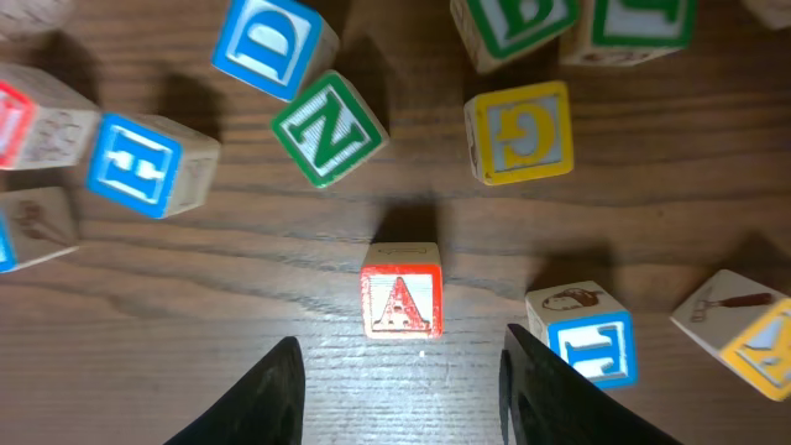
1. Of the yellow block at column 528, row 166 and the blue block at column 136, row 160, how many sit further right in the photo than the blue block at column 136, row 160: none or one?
one
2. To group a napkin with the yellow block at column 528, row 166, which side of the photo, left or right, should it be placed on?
right
